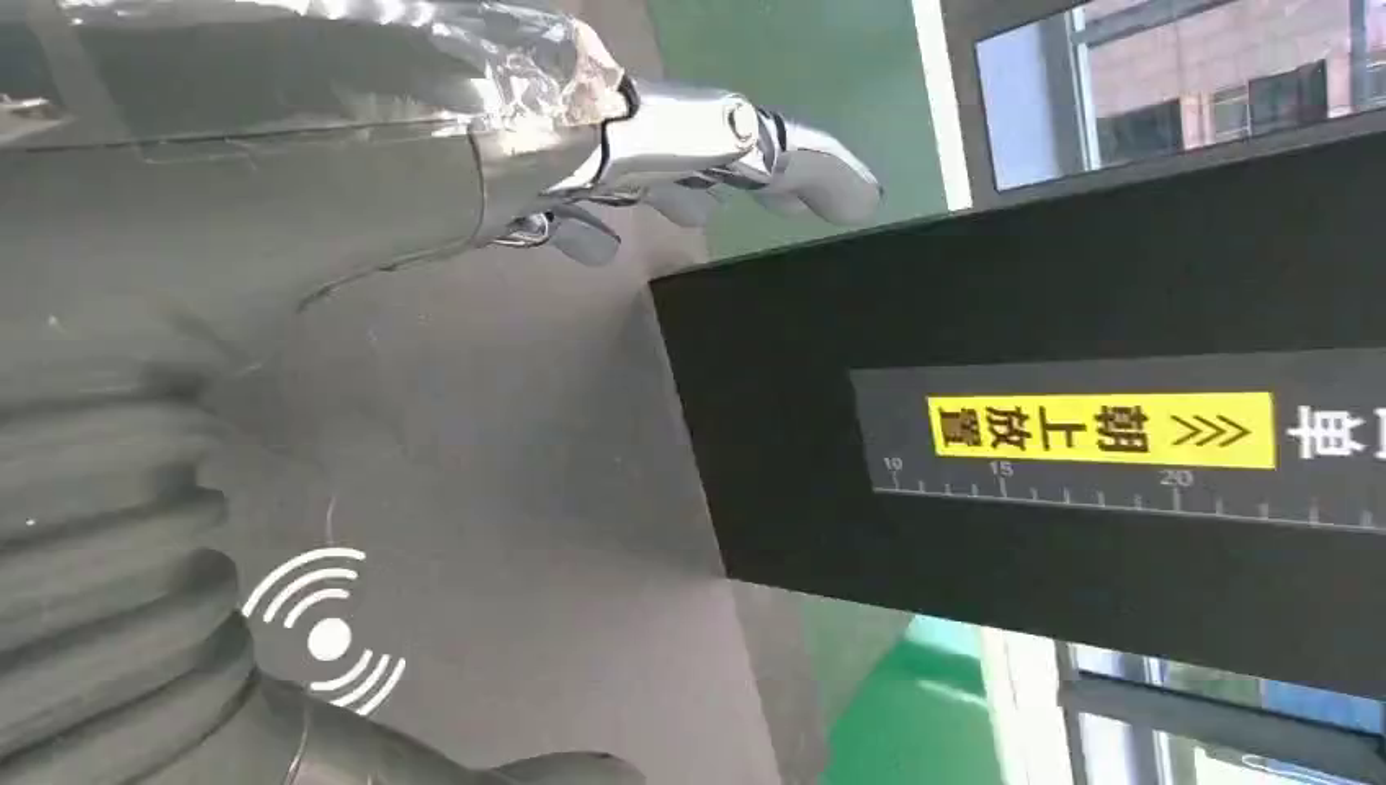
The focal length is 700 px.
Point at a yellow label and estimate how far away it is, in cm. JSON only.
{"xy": [1171, 429], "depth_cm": 17.7}
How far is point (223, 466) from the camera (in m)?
0.176
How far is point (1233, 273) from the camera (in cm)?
15.9
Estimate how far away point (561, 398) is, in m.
0.256
